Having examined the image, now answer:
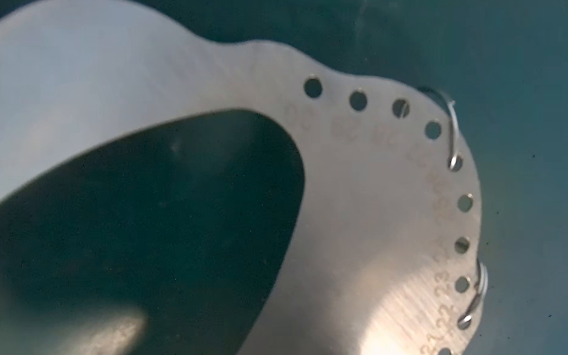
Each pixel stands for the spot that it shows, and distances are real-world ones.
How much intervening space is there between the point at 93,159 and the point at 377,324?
68 mm

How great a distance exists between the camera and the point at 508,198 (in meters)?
0.141

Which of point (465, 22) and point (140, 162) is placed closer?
point (140, 162)

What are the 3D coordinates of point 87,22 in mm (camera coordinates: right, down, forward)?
(-31, -22, 79)

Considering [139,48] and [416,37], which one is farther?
[416,37]

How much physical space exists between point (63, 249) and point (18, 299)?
1.3cm

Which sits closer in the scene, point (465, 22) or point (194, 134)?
point (194, 134)

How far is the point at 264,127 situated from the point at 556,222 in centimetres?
14.0

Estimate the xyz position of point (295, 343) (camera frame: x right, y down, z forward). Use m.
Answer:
(0.003, 0.037, 0.094)

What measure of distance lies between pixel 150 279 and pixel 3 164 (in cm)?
3.2

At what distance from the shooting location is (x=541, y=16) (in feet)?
0.403

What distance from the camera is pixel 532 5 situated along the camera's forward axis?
0.120 meters

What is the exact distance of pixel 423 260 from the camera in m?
0.095

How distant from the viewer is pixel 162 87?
0.082 metres

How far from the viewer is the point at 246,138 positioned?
0.092 metres

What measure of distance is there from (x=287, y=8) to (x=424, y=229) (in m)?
0.055

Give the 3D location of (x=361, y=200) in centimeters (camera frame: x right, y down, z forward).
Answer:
(1.8, 0.5, 9.3)

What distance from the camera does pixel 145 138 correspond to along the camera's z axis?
8.6 centimetres

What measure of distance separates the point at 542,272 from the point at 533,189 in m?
0.045

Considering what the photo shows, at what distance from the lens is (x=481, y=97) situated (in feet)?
0.402

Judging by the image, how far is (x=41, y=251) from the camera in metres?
0.088
